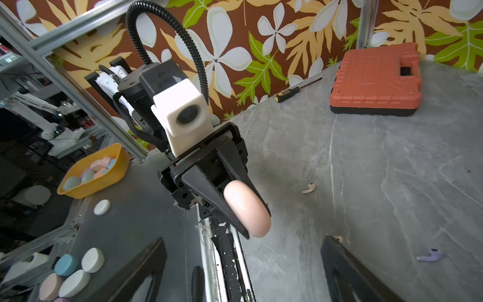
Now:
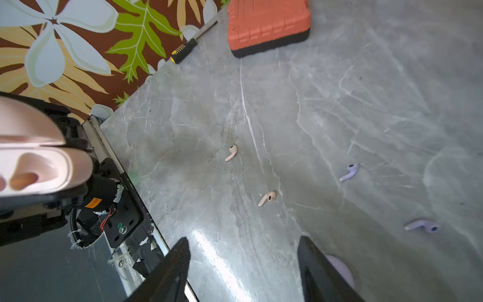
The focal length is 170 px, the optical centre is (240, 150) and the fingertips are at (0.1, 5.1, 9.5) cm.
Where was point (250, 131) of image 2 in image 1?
[330, 177]
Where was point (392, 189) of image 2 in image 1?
out of view
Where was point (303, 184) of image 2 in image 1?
[373, 244]
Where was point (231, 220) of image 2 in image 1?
[295, 242]
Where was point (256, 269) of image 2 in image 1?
[308, 294]
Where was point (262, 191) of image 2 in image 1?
[329, 232]
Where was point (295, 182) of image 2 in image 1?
[365, 239]
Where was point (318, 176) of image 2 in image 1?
[392, 244]
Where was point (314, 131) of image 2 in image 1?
[398, 202]
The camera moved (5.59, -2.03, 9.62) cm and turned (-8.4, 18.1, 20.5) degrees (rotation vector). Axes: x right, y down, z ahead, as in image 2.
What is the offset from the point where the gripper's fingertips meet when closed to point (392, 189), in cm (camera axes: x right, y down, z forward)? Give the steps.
Match in image 1: out of view, so can't triangulate
Depth by eye ≈ 23.8 cm
Right of the camera ≈ 21.5 cm
Down from the camera ≈ 5.2 cm
From the fingertips = (right, down, depth) − fingertips = (21.5, 5.2, 23.8) − (0.1, 5.1, 9.5) = (21.4, 0.1, 14.3) cm
Is that point where the fingertips would close? no
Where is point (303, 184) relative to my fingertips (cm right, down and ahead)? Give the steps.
Match in image 1: (373, 244)
Lens distortion: small, but non-square pixels can throw off triangulation
Depth by eye ≈ 27.4 cm
Right of the camera ≈ 10.2 cm
Down from the camera ≈ 5.2 cm
From the fingertips = (right, down, depth) − fingertips = (10.2, 5.2, 27.4) − (0.1, 5.1, 9.5) = (10.1, 0.1, 17.9) cm
Is that point where the fingertips would close? no
